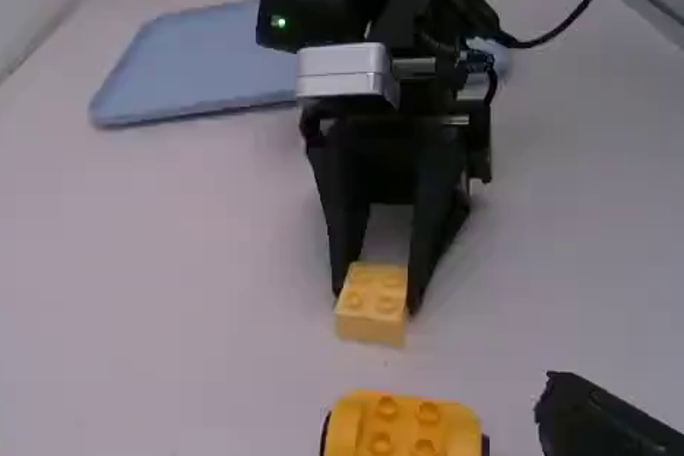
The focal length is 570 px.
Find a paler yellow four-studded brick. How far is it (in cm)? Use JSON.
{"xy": [371, 314], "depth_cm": 27.5}
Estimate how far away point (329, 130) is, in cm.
31.2
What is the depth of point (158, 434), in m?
0.26
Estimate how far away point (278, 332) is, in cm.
29.8
